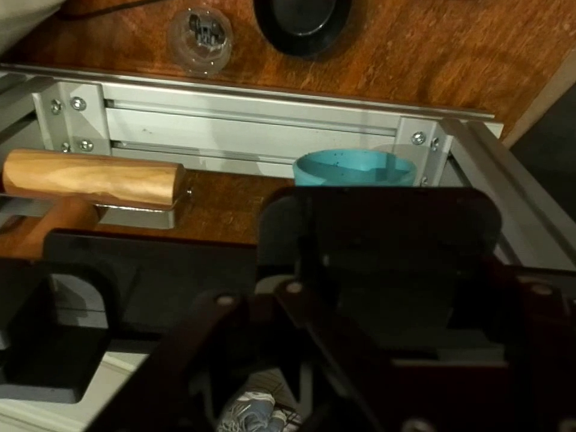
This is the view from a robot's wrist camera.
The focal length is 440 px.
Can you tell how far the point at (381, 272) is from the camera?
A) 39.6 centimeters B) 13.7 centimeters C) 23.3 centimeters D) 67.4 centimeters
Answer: B
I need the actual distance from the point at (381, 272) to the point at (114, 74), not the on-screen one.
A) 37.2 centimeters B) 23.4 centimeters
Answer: A
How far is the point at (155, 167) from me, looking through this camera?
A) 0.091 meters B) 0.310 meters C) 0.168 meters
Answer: B
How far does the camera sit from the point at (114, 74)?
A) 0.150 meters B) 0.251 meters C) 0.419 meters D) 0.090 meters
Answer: C
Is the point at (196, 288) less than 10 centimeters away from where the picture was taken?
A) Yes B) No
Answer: B
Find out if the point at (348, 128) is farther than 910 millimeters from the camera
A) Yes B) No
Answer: B
